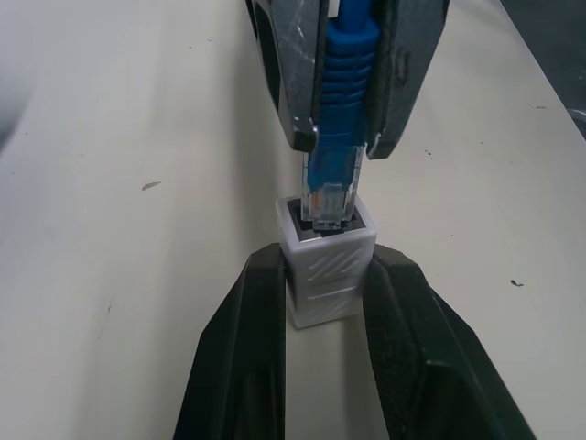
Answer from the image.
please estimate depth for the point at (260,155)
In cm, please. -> Around 14.1 cm.
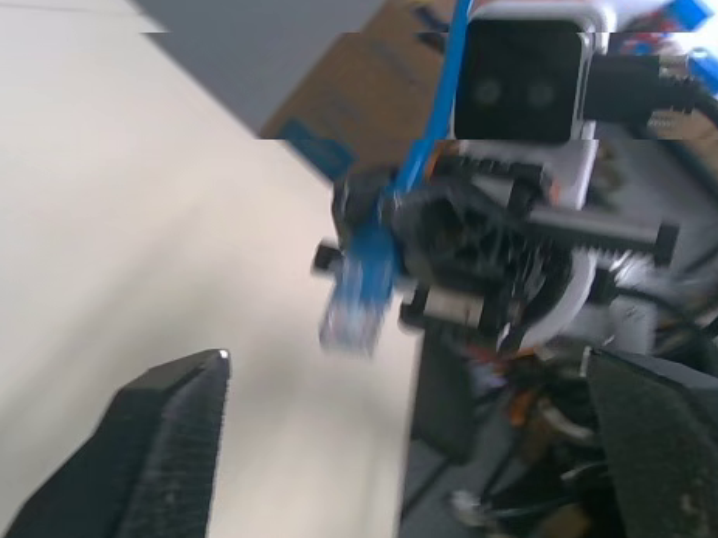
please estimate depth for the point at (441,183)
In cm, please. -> Around 18.5 cm.
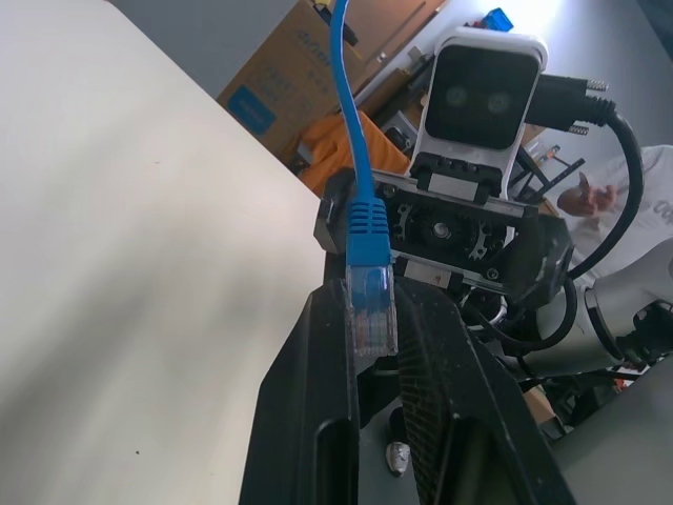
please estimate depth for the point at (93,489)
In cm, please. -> Around 17.4 cm.
